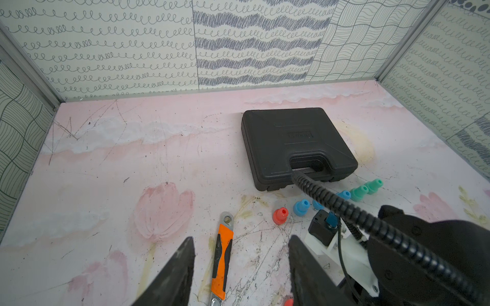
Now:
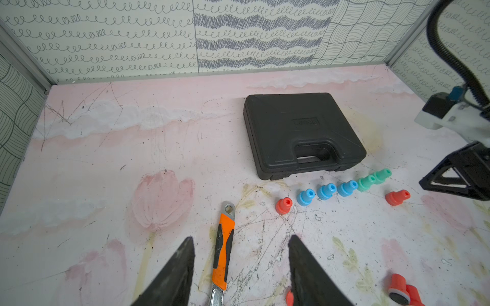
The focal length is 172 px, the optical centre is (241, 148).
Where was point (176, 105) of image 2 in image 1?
[178, 120]
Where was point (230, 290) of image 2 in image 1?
[229, 300]
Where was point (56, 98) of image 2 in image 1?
[64, 115]
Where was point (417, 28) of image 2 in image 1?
[402, 47]
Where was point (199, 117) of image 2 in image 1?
[199, 131]
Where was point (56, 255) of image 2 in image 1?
[60, 266]
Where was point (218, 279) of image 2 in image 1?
[217, 289]
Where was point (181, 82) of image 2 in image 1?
[182, 99]
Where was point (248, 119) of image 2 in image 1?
[246, 133]
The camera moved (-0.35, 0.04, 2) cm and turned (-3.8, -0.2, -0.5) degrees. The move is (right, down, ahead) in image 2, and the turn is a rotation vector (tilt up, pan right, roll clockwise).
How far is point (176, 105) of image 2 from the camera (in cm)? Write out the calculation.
In image 1: (178, 120)
Lens distortion: small
With the camera's turn undone = (178, 120) rotated by (3.8, 0.2, 0.5) degrees = (178, 108)
Disparity in y = 108 - 105 = 3 px, too small to triangulate
Depth: about 44.3 cm
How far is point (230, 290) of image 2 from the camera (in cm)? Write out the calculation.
In image 1: (229, 300)
Lens distortion: small, but non-square pixels can throw off triangulation
Depth: about 26.4 cm
